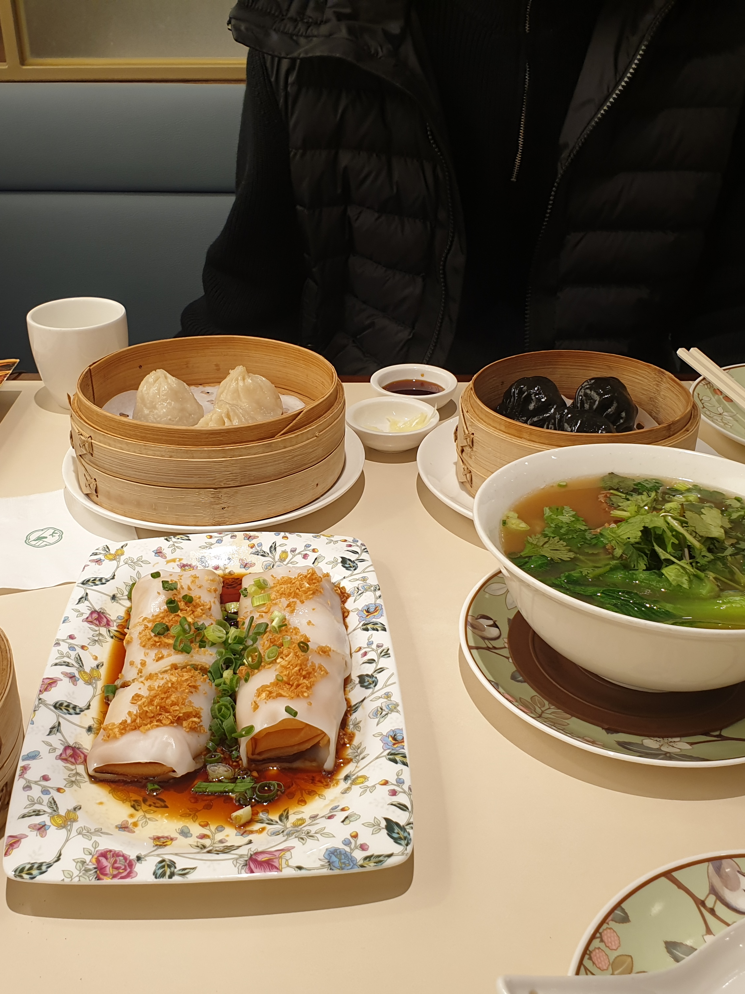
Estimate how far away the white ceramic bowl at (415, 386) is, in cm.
88.5
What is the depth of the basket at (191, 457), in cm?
75.0
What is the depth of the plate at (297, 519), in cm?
75.7
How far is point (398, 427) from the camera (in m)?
0.805
